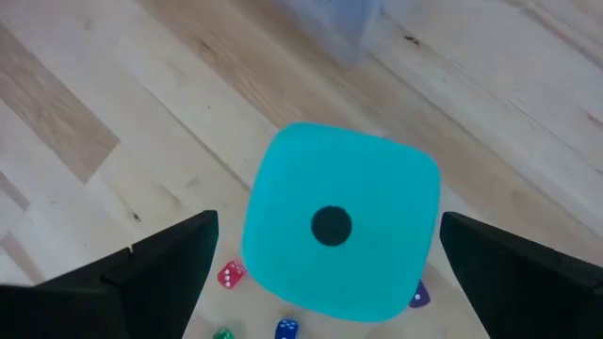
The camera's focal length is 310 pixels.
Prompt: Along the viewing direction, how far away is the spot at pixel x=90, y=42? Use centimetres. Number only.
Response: 23.9

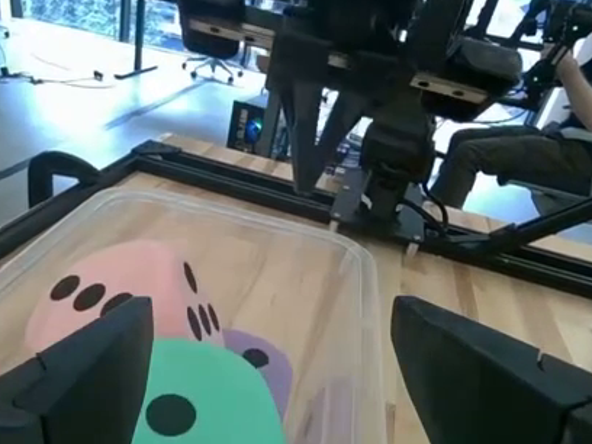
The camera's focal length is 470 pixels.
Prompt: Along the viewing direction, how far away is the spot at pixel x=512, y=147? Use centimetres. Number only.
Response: 222.4

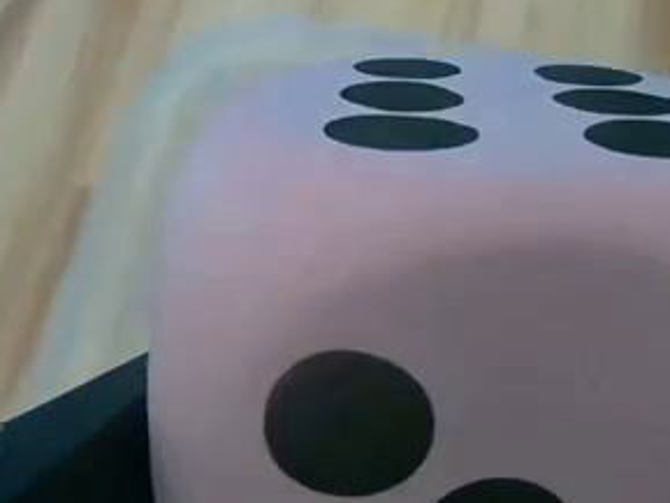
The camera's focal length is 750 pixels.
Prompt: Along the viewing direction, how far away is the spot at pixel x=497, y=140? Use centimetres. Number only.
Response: 7.7

